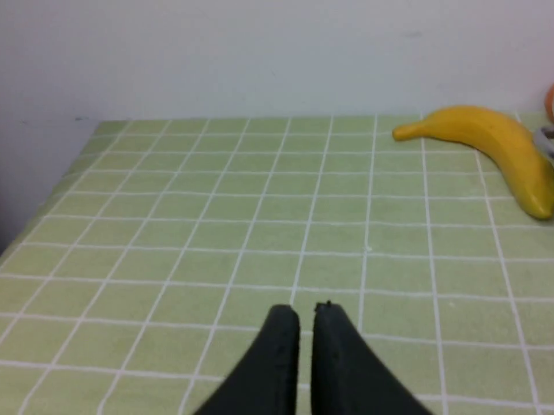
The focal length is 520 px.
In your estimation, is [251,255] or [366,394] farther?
[251,255]

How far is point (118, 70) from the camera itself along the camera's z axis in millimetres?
581

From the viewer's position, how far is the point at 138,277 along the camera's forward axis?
1.280 ft

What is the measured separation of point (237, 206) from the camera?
0.45 m

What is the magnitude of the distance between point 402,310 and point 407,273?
3.5cm

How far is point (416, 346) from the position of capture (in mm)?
312

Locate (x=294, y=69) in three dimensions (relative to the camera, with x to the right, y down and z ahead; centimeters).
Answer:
(1.9, -14.6, 55.4)

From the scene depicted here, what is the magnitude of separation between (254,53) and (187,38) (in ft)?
0.23

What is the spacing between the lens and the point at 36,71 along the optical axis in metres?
0.59

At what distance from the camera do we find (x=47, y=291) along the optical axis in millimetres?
388

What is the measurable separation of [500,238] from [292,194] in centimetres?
17.3

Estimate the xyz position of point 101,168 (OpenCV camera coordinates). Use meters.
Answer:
(-0.174, -0.039, 0.528)

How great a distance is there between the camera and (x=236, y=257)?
398mm

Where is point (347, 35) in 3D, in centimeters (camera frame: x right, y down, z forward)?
(7.1, -17.2, 52.3)

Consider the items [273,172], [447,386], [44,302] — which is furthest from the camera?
[273,172]

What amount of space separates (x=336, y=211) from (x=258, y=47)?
215mm

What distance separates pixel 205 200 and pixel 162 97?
0.19 metres

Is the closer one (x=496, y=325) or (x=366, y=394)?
(x=366, y=394)

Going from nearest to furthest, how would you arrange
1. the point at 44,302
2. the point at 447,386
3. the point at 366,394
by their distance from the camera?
the point at 366,394, the point at 447,386, the point at 44,302

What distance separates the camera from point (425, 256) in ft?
1.23

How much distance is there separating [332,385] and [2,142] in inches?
26.98

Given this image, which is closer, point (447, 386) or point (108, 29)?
point (447, 386)

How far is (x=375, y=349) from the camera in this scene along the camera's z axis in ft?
1.03
